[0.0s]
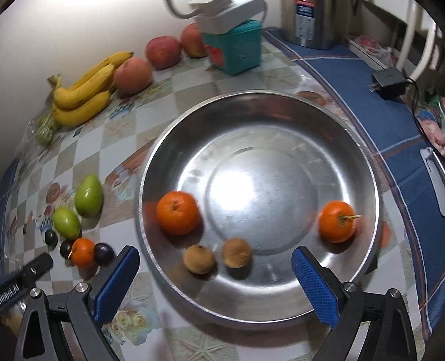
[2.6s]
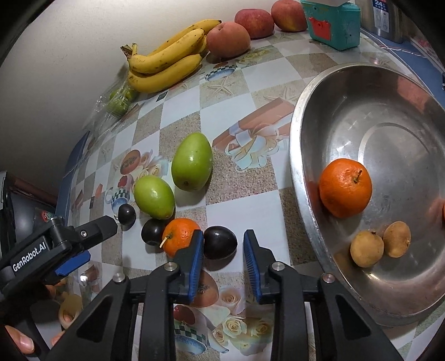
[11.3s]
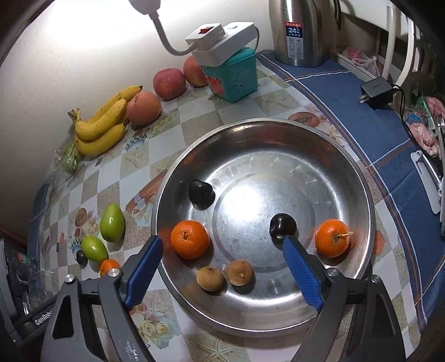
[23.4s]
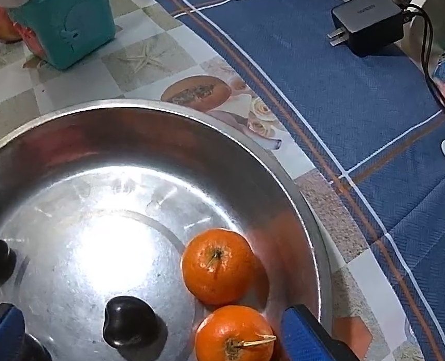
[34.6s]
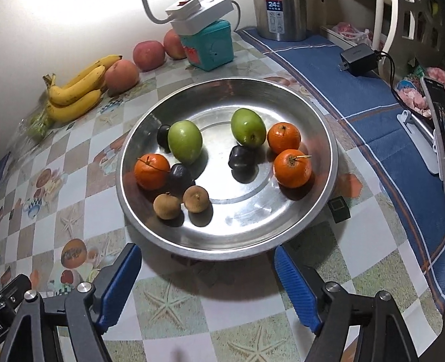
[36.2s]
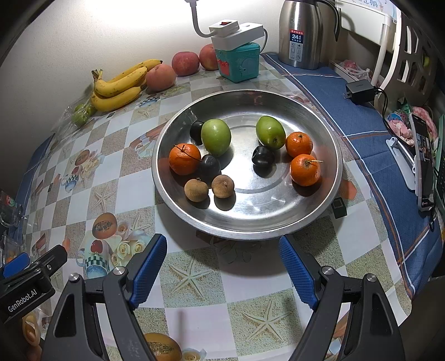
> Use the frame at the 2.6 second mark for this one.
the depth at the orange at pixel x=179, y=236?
12.5 centimetres.
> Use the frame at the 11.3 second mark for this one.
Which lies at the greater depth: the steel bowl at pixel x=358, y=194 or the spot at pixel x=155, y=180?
The spot at pixel x=155, y=180.
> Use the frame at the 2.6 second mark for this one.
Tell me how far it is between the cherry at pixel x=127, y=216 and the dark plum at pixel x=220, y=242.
12.9 centimetres.
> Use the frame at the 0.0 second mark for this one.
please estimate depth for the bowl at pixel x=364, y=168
14.4 centimetres.
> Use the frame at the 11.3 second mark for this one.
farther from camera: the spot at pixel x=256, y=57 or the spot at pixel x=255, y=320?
The spot at pixel x=256, y=57.
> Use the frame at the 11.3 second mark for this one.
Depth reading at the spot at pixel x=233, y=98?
25.9 centimetres.
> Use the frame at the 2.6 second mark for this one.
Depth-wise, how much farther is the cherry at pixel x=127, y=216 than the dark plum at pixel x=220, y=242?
6.2 centimetres.
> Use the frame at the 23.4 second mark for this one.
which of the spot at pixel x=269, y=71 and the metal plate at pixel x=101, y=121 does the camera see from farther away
The spot at pixel x=269, y=71.
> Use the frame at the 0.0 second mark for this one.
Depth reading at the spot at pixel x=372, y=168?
13.8 centimetres.
